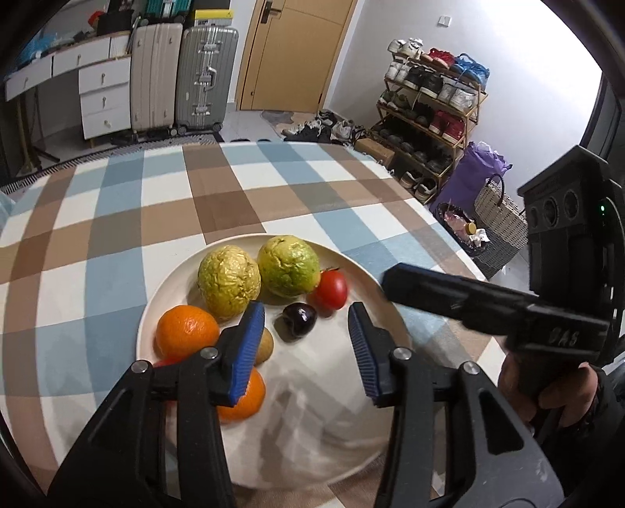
- Which is further into the scene, the round cream plate near (164, 296) or the surface at (340, 148)? Reply in plain English.
- The surface at (340, 148) is further away.
- What distance is the wooden door from the camera at? Reply in plain English.
- Around 199.9 centimeters.
- Point to a red tomato, then give the depth in cm.
- (330, 289), 20.6 centimeters
- Where in the image can you see the small dark plum-like fruit?
- (298, 319)
